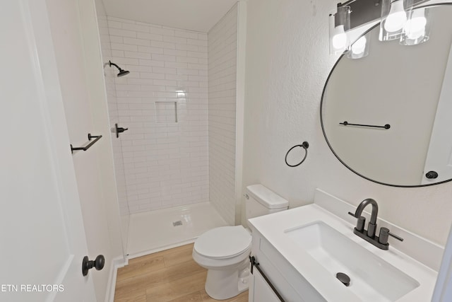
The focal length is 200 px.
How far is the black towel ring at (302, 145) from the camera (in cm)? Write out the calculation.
Endpoints: (284, 161), (309, 145)
Real size: about 19.4 cm
Apparent size = sqrt((309 - 284)^2 + (161 - 145)^2) = 30 px
Distance from the camera = focal length * real size / apparent size = 200 * 19.4 / 30 = 129.3 cm
